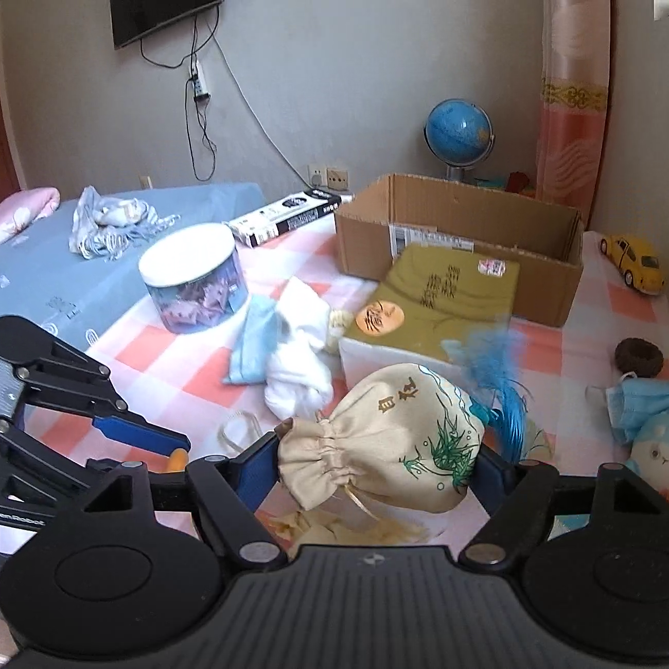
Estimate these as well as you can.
**If the photo were a map with north at the top, would the cream drawstring pouch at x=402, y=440 be north of the yellow toy car?
a. yes b. no**
b

**Would the centre of the photo get closer to the yellow toy car if the yellow toy car were nudged slightly rightward?
a. no b. yes**
a

**If a vertical line swept across the image from left to right, which would it hit last: the yellow toy car or the cream drawstring pouch?
a. the cream drawstring pouch b. the yellow toy car**
b

**Which side of the photo, top or bottom, should a crop start from so that the yellow toy car disappears before the cream drawstring pouch?
a. bottom b. top**
b

**Judging sizes from this photo as if everything were the same distance away, would you overestimate or underestimate the size of the yellow toy car relative to the cream drawstring pouch?
a. overestimate b. underestimate**
b

**A shout from the camera bounces off each object. Which of the yellow toy car or the cream drawstring pouch sends its echo back quicker?
a. the cream drawstring pouch b. the yellow toy car**
a

